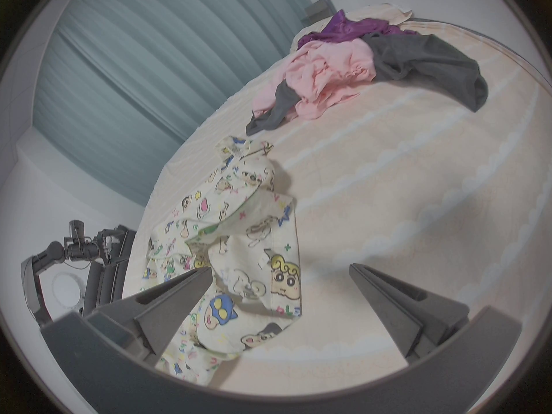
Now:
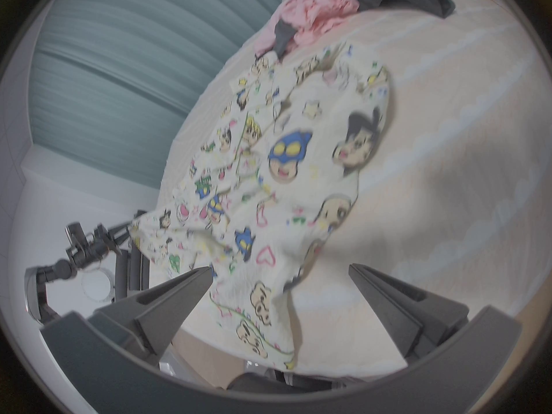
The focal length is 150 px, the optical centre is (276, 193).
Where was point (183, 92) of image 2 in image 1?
[182, 118]
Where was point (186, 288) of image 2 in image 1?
on the gripper
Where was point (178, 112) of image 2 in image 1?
[174, 137]
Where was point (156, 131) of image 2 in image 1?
[150, 151]
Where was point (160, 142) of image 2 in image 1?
[153, 163]
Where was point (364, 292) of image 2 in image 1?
on the gripper
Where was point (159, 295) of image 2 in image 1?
on the gripper
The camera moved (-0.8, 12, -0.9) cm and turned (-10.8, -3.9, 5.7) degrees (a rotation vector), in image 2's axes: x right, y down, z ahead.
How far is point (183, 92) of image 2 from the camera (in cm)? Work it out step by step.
Match in image 1: (182, 118)
Lens distortion: too large to triangulate
Depth ≈ 114.6 cm
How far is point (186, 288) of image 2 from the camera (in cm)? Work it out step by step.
Match in image 1: it moves with the camera, so can't triangulate
Depth ≈ 6.1 cm
